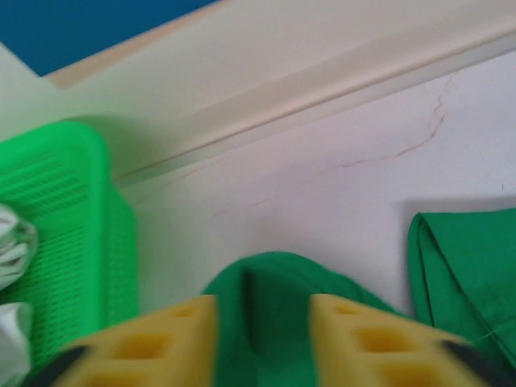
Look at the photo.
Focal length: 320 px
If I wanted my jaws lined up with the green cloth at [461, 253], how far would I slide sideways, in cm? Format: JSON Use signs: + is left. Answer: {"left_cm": -14.5}
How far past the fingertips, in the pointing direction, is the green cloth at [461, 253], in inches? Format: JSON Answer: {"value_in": 4.7}
